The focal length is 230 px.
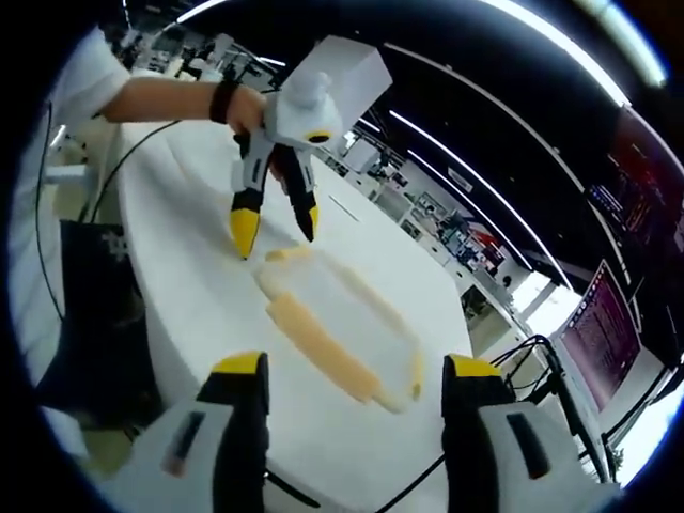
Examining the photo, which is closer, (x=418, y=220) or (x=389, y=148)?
(x=418, y=220)

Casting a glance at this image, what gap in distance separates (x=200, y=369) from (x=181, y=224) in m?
0.148

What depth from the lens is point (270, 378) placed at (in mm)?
134

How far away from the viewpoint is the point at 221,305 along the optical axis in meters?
0.152

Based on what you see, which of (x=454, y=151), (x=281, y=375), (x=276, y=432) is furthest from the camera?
(x=454, y=151)

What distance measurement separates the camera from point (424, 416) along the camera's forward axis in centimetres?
19.0

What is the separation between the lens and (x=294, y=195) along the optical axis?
27.8 centimetres

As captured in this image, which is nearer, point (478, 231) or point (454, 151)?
point (454, 151)

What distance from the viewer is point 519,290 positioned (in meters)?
4.477

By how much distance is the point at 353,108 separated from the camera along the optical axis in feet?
10.361

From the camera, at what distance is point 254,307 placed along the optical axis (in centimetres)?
17.6

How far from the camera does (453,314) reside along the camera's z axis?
0.574 m

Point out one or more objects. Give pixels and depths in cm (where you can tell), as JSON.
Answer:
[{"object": "long side latch", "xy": [321, 343], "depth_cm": 18.7}, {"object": "black cable", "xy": [542, 340]}, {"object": "screen", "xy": [599, 331]}, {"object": "box", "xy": [342, 326], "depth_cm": 23.4}]

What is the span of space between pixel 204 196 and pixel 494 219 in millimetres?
5641

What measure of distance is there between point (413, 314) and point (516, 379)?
12.630ft

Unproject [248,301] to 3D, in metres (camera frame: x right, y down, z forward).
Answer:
(-0.090, 0.036, 0.175)

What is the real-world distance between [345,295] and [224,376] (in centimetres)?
22.3

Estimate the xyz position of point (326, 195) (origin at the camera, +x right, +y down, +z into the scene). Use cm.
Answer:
(-8.3, -19.6, 66.2)
